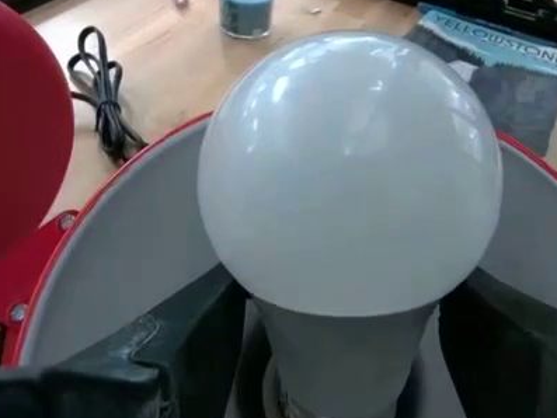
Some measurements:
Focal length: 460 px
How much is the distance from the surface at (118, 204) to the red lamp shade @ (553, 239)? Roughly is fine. Around 11 cm
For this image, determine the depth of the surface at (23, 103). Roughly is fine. Around 19 cm
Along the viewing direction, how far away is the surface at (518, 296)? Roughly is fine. Around 8 cm
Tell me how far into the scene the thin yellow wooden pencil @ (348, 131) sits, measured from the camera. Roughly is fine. I don't see the thin yellow wooden pencil anywhere in the frame.
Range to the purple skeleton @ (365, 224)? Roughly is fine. I can't answer that: there isn't a purple skeleton in the photo.
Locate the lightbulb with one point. (350, 185)
